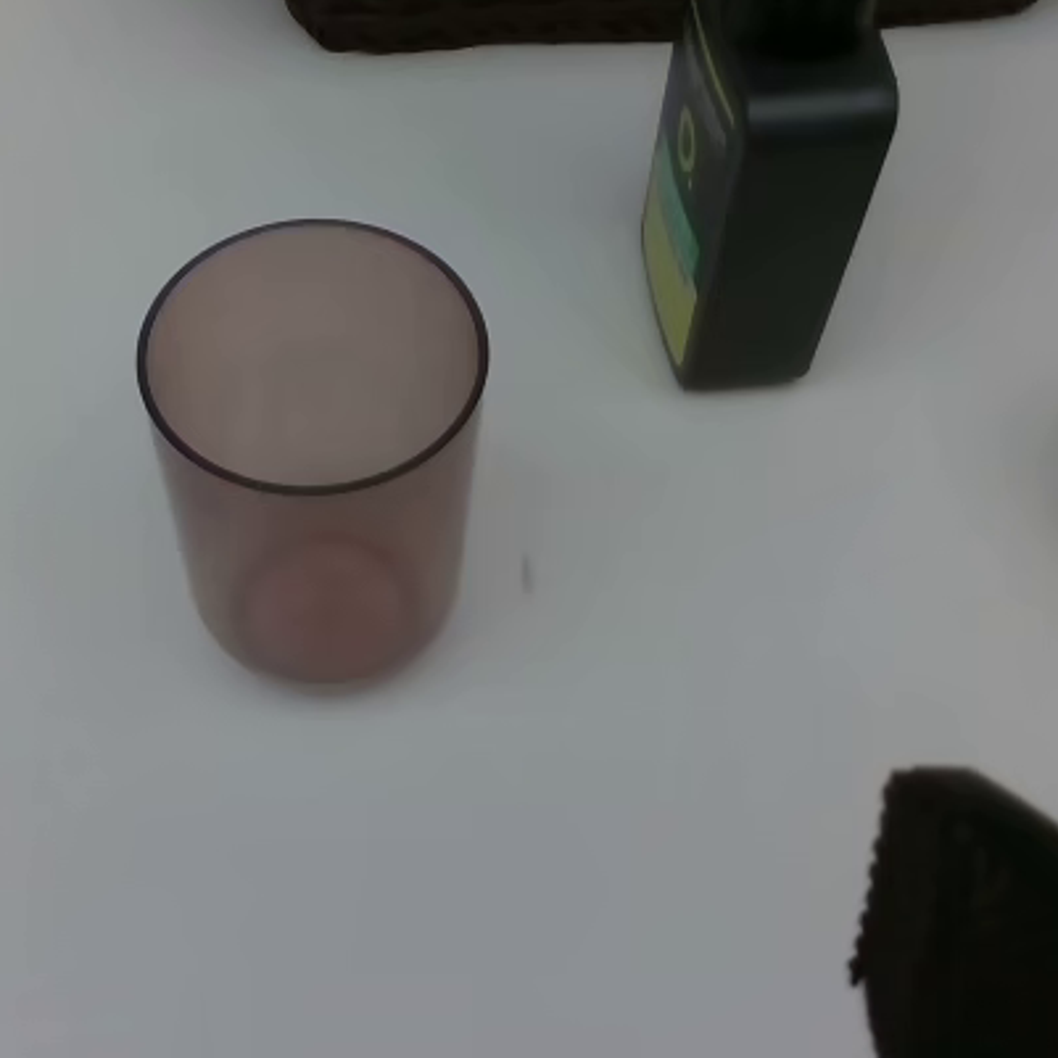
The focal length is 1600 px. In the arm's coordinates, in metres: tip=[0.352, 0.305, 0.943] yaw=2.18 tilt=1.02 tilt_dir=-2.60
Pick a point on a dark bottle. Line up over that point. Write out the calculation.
Dark bottle: pixel (782, 106)
Where the gripper would land: below the image
Offset right in the image ≈ 0.116 m
Offset up in the image ≈ 0.217 m
Image right, in the arm's axes = (cos(yaw), sin(yaw)) = (cos(2.18), sin(2.18)) = (-0.572, 0.820)
Image up, in the arm's axes = (-sin(yaw), cos(yaw)) = (-0.820, -0.572)
Move = offset right * image right + offset up * image up = 0.116 * (-0.572, 0.820) + 0.217 * (-0.820, -0.572) = (-0.244, -0.029) m
New position = tip + move = (0.352, 0.305) + (-0.244, -0.029) = (0.108, 0.276) m
Length of the move = sqrt((-0.244)^2 + (-0.029)^2) = 0.246 m
Lined up to begin with (within 0.02 m)? 0.246 >= 0.02, so no
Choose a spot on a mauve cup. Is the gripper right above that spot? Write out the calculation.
Mauve cup: pixel (312, 352)
Where the gripper would land: below the image
Offset right in the image ≈ 0.016 m
Offset up in the image ≈ 0.177 m
Image right, in the arm's axes = (cos(yaw), sin(yaw)) = (cos(2.18), sin(2.18)) = (-0.572, 0.820)
Image up, in the arm's axes = (-sin(yaw), cos(yaw)) = (-0.820, -0.572)
Move = offset right * image right + offset up * image up = 0.016 * (-0.572, 0.820) + 0.177 * (-0.820, -0.572) = (-0.154, -0.088) m
New position = tip + move = (0.352, 0.305) + (-0.154, -0.088) = (0.198, 0.217) m
Length of the move = sqrt((-0.154)^2 + (-0.088)^2) = 0.177 m
Lined up (within 0.02 m)? 0.177 >= 0.02, so no
